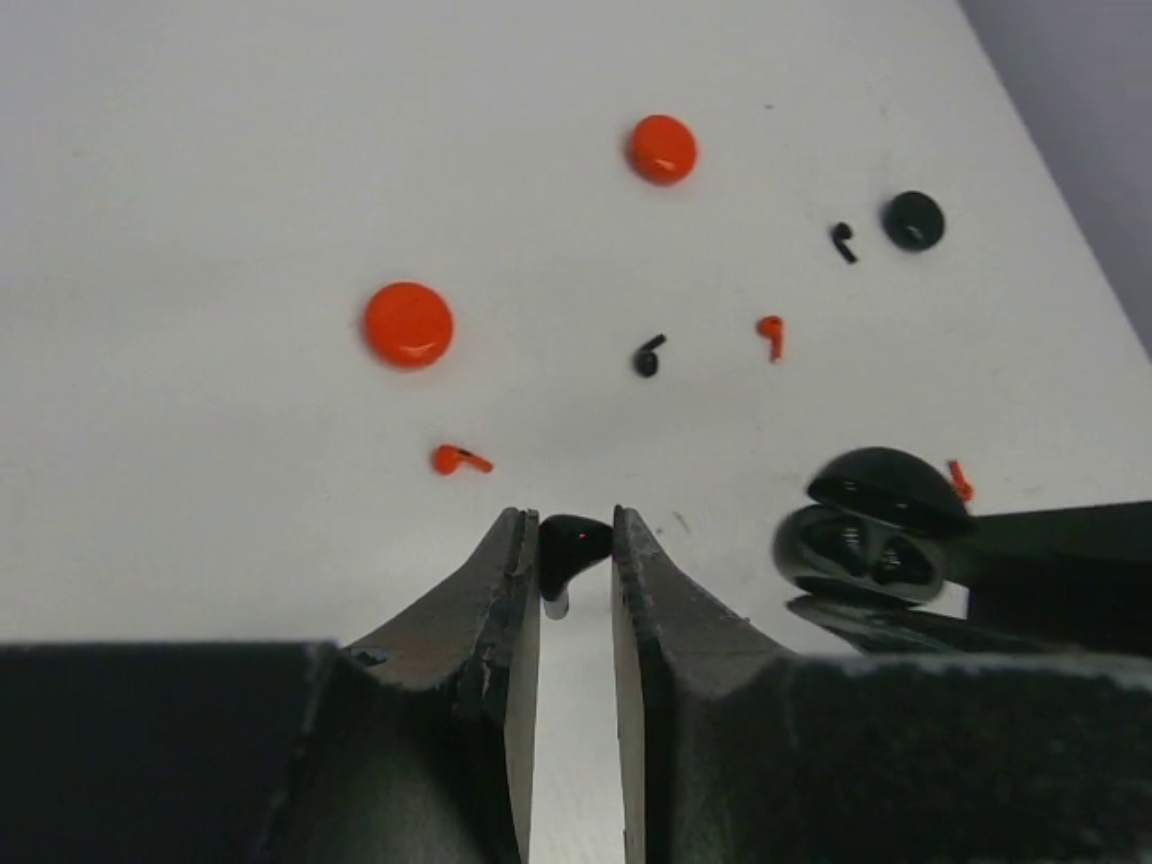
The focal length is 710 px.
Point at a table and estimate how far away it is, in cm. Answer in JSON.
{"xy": [218, 180], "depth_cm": 39.2}
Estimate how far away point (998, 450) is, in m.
0.518
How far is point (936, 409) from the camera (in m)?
0.511
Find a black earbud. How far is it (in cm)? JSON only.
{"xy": [576, 537], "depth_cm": 14.6}
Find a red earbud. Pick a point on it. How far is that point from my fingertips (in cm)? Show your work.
Where the fingertips would meet: at (577, 524), depth ≈ 14.9 cm
Red earbud: at (459, 459), depth ≈ 38.3 cm
Forward = object depth − fingertip depth = 38.3 − 14.9 = 23.4 cm
Right of the fingertips ≈ -6.3 cm
Down from the fingertips ≈ -0.7 cm
Distance = √(forward² + right² + down²) = √(23.4² + (-6.3)² + (-0.7)²) = 24.2 cm
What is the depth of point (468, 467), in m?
0.389
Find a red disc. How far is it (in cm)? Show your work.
Pixel: (409, 324)
Opposite edges: (374, 292), (439, 357)
Size in pixels = √((439 − 374)² + (357 − 292)²) = 92 px
Real size ≈ 4.9 cm
Depth = focal length × real size ÷ size in pixels = 710 × 4.9 ÷ 92 = 37.8 cm
